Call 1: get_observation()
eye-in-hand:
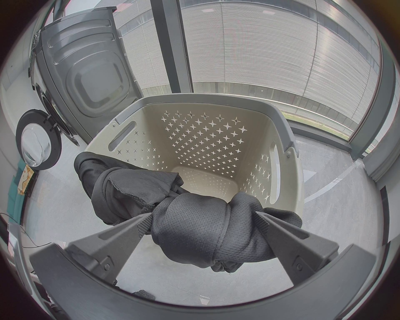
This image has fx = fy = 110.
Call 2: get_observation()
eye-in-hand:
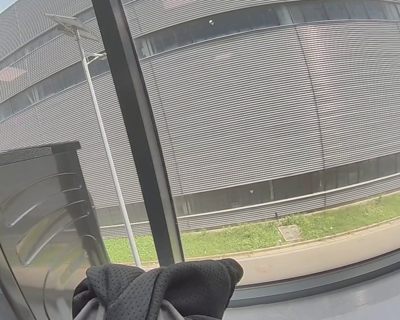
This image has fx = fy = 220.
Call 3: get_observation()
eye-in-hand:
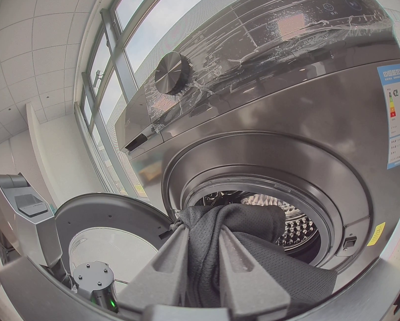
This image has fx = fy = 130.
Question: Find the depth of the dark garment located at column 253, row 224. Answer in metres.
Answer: 0.084 meters

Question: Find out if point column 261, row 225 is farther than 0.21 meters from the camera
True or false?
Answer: false

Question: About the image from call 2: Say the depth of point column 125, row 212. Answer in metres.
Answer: 0.852 meters

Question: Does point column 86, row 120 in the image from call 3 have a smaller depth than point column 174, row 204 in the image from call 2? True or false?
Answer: false

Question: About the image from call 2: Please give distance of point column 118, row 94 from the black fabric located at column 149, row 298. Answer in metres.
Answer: 0.720 meters

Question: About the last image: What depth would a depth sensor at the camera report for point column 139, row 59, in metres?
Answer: 1.015 meters

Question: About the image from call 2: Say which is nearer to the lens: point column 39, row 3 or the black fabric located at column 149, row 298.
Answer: the black fabric located at column 149, row 298

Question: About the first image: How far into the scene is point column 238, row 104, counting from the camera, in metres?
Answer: 0.218 meters

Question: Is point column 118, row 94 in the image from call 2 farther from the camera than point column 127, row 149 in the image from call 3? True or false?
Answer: true

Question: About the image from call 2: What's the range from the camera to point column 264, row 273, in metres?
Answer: 0.962 meters

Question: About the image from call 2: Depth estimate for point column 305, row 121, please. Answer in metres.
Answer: 0.855 meters

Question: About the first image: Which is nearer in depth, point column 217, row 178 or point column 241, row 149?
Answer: point column 241, row 149

